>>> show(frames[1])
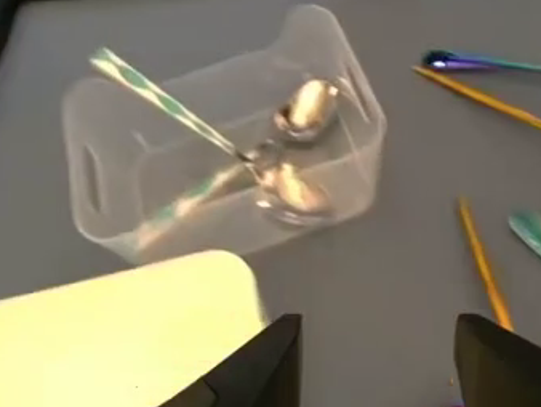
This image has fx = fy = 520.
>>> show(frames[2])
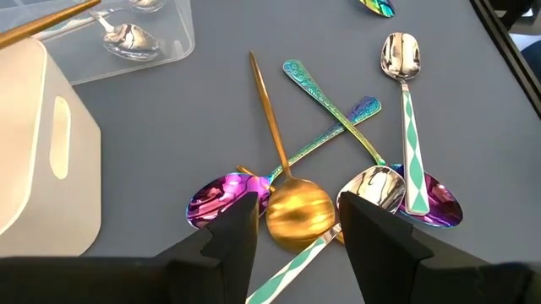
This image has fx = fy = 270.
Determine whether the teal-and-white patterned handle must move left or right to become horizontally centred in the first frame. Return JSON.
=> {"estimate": "right"}
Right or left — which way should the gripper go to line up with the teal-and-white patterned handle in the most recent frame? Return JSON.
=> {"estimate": "right"}
